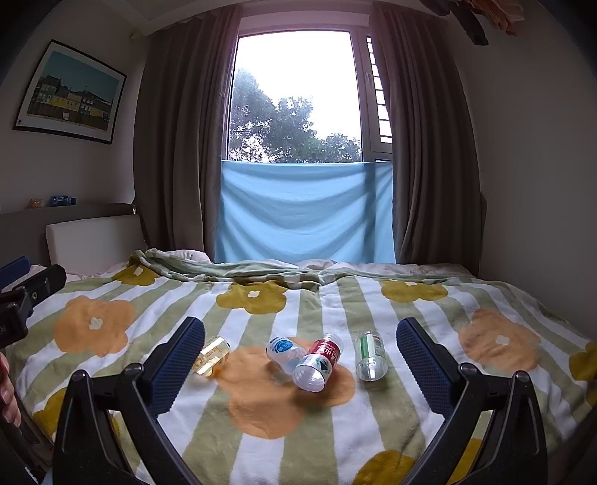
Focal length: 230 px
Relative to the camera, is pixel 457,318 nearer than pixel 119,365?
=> no
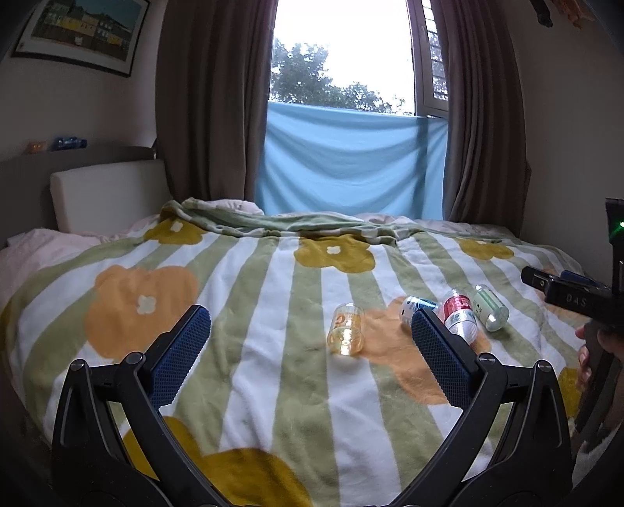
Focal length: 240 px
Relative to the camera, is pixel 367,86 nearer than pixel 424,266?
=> no
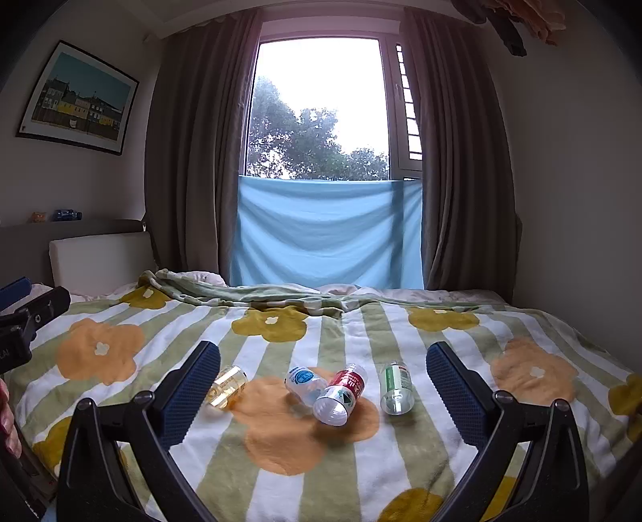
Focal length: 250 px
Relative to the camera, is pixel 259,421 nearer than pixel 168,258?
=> yes
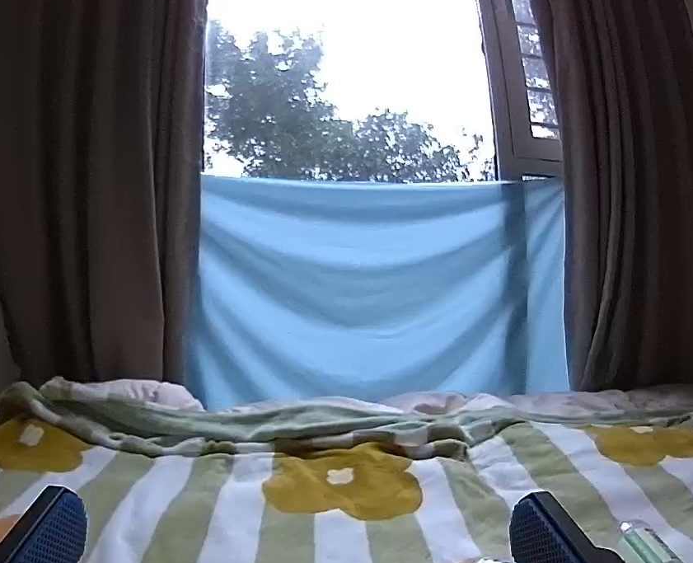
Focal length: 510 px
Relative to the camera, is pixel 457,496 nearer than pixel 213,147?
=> yes
